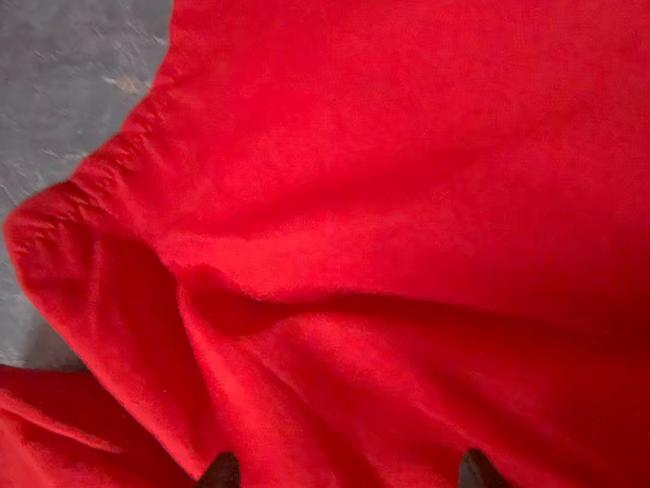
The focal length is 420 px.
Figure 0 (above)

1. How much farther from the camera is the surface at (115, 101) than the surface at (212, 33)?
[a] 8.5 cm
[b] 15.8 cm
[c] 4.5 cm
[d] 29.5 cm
c
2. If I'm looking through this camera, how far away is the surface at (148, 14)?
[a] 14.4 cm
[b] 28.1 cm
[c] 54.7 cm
b
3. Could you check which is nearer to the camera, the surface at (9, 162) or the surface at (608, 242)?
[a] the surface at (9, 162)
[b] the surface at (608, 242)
b
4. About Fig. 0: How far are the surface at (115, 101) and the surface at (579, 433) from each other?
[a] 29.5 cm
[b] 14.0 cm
a
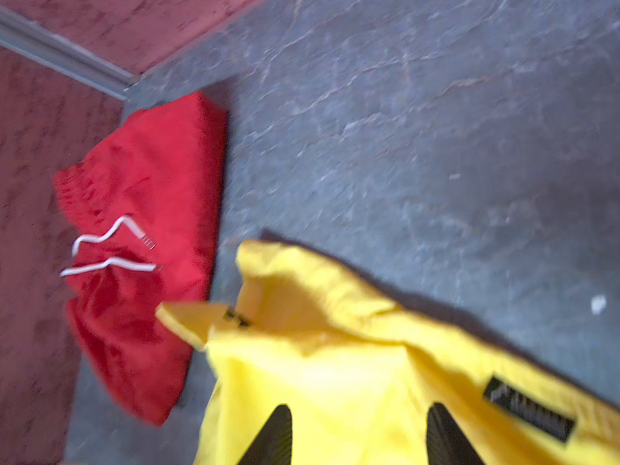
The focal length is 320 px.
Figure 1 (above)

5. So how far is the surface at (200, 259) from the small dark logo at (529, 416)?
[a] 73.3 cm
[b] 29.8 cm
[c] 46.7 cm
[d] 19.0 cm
b
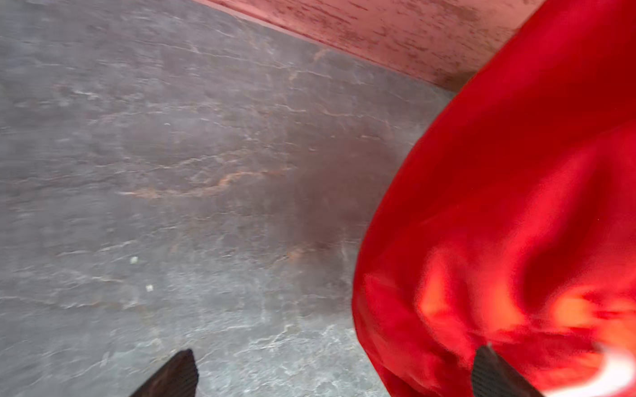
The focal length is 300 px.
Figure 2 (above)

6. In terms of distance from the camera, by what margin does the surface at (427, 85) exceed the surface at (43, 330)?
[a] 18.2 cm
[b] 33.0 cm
b
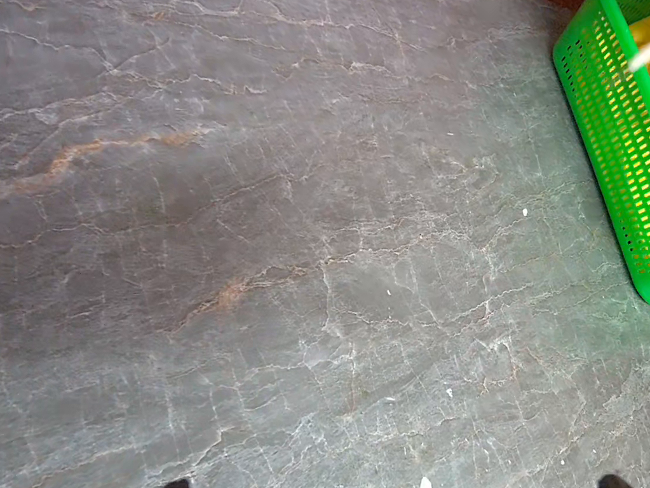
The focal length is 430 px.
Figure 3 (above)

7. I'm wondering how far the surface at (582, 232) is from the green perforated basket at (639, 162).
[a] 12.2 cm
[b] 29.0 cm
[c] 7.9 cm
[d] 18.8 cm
c
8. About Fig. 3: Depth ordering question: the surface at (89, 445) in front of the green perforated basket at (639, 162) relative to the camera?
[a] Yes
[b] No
a
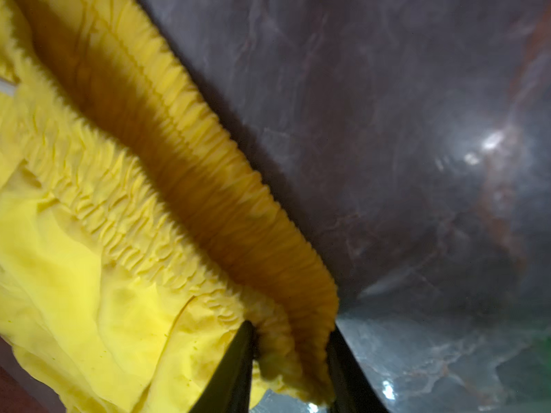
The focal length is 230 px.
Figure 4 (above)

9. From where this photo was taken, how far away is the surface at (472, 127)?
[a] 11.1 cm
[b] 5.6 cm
b
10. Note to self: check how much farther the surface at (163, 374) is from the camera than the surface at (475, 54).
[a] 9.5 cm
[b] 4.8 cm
a
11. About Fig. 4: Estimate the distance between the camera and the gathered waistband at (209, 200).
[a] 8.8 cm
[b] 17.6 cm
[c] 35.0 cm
a
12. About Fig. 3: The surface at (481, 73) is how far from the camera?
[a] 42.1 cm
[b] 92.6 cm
a
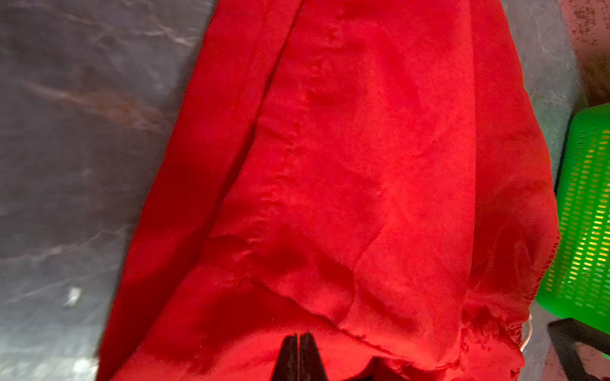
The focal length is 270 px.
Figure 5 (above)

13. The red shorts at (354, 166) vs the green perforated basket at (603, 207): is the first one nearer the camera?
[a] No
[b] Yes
b
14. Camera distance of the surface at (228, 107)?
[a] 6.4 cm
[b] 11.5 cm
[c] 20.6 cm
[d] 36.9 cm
b
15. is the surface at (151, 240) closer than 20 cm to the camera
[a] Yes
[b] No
a
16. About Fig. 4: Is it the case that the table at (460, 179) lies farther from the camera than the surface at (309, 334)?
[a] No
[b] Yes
a
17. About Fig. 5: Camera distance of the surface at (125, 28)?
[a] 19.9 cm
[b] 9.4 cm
b
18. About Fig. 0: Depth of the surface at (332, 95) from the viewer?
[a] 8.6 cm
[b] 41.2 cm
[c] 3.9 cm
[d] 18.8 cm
d
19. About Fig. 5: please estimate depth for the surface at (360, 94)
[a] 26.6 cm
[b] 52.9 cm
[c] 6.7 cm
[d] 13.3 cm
d
